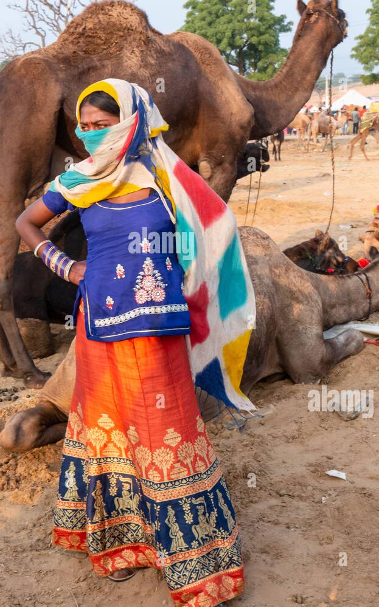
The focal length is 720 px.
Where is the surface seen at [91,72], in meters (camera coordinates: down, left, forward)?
(-1.80, 0.76, 5.49)

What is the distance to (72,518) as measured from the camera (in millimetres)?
3088

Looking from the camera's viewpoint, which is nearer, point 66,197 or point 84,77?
point 66,197

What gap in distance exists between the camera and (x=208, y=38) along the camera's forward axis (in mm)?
27783

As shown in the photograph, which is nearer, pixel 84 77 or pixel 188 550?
pixel 188 550

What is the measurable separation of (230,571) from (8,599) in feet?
2.91

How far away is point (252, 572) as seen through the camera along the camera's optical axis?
9.99 ft

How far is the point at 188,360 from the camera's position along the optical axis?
2903mm

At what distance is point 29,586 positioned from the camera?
117 inches

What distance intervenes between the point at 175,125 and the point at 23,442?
325 cm

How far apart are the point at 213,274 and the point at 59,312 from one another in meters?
3.24

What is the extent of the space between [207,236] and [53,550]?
5.08 ft

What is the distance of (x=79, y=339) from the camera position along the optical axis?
9.63 ft

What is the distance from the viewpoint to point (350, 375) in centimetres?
508

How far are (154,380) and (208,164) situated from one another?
3.82 m

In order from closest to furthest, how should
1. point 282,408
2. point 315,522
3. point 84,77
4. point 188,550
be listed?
point 188,550 → point 315,522 → point 282,408 → point 84,77

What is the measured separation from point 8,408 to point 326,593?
8.23 feet

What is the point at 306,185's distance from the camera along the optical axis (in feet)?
50.2

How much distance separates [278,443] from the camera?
4.18 m

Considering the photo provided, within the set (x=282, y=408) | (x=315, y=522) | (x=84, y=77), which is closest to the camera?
(x=315, y=522)

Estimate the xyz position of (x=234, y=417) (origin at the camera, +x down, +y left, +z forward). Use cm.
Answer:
(68, -27, 440)

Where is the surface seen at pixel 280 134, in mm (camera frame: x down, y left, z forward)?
(-5216, -2795, 22155)

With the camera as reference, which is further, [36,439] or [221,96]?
[221,96]
